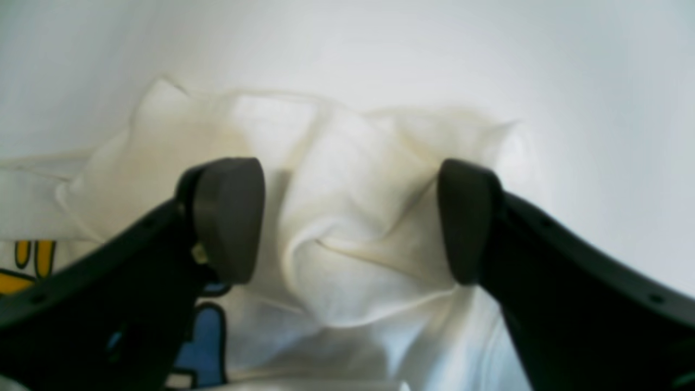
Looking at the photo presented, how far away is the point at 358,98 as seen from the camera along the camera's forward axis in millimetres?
157

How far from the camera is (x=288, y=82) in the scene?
0.543 ft

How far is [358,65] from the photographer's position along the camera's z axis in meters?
0.16

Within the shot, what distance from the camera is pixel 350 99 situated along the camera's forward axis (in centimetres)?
15.8

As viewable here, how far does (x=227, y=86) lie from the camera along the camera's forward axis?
0.17m

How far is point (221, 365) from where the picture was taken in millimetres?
140

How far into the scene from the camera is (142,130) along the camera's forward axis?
0.13 metres
